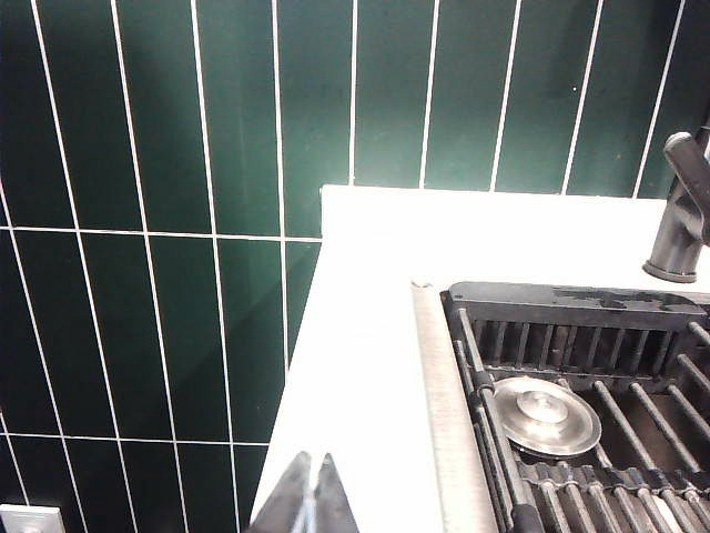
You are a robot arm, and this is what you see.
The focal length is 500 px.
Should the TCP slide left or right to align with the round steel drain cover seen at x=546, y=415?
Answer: Right
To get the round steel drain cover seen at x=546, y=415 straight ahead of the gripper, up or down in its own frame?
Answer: Down
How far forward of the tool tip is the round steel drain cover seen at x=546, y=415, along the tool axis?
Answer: Roughly 0.212 m
